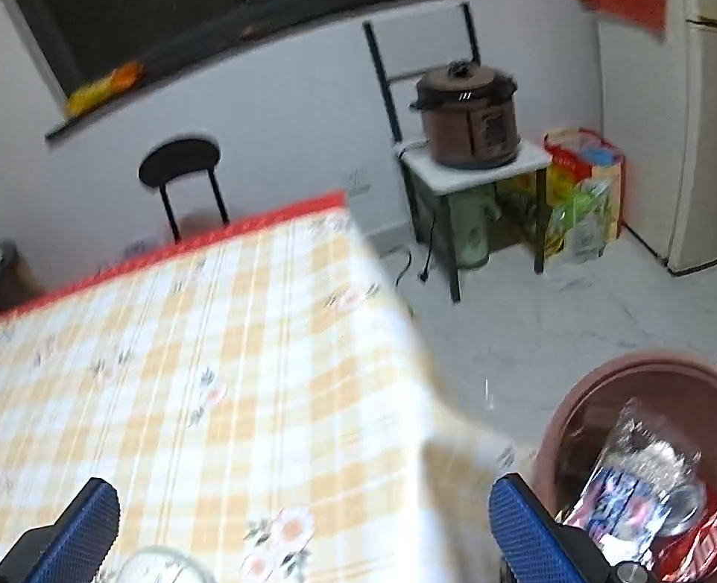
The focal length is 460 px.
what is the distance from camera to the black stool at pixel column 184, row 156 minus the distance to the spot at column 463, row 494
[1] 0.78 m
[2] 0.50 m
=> 1
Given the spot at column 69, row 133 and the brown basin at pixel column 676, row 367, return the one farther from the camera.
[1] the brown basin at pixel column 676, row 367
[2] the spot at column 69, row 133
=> 2
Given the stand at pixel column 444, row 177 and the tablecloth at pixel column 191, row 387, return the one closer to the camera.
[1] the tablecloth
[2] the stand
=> 1
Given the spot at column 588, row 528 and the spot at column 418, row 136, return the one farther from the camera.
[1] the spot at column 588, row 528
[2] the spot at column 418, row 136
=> 2
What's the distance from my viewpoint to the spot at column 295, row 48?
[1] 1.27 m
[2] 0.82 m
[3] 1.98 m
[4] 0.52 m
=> 1
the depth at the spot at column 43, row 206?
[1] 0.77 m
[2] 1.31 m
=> 2
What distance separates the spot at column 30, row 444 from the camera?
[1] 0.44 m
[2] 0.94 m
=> 1
